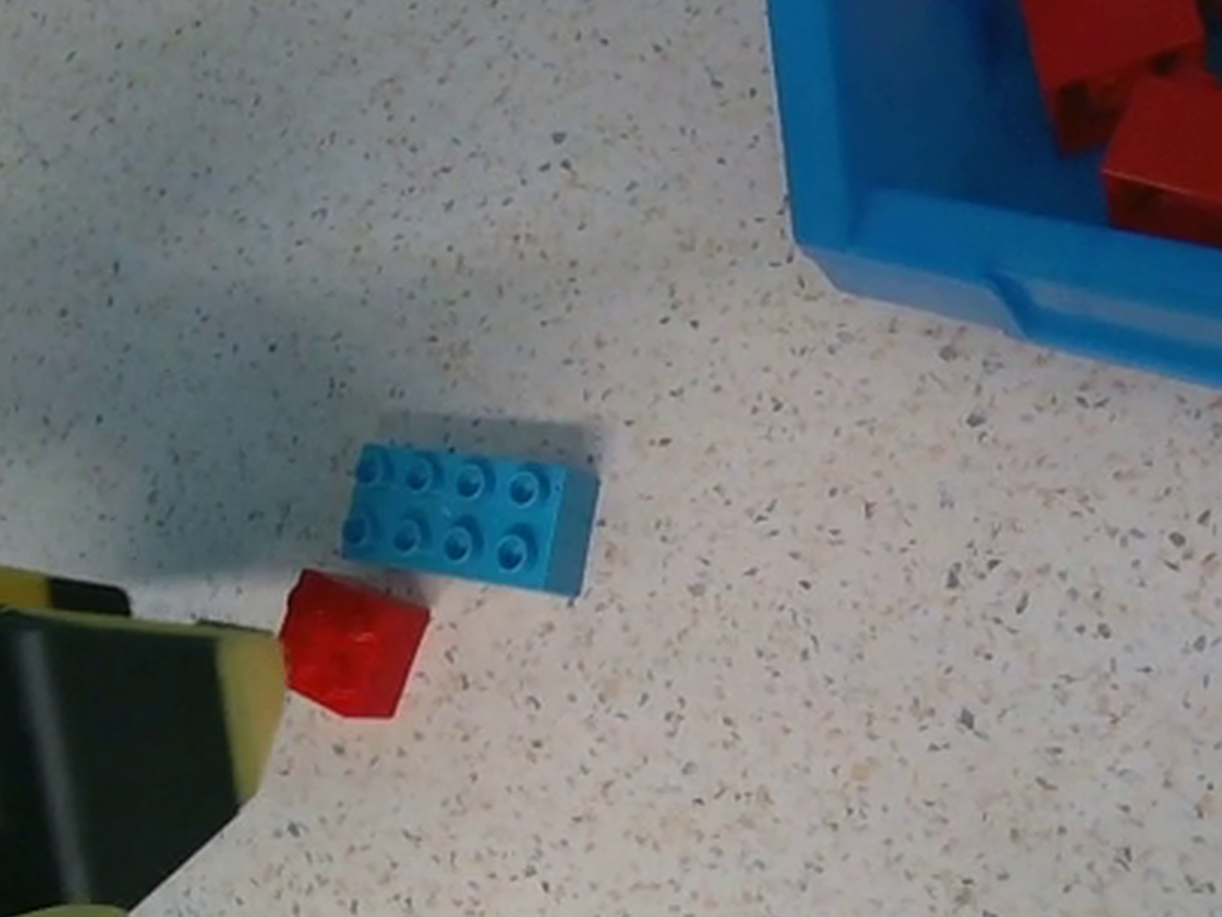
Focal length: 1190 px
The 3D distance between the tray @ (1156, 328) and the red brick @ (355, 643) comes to 20.6 centimeters.
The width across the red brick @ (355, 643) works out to 3.5 centimeters.
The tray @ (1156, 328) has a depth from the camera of 22.0 centimeters.
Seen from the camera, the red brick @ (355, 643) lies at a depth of 30.8 centimeters.
